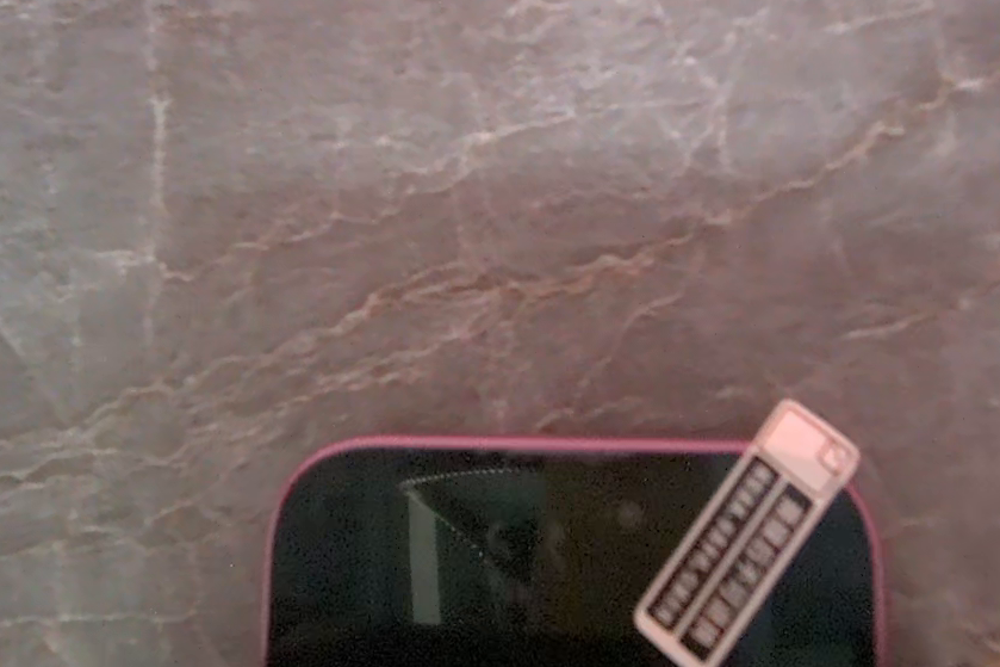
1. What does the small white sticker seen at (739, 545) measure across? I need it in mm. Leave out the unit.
11
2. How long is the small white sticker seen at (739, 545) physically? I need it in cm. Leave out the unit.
3.0
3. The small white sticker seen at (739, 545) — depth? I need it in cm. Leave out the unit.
9.1
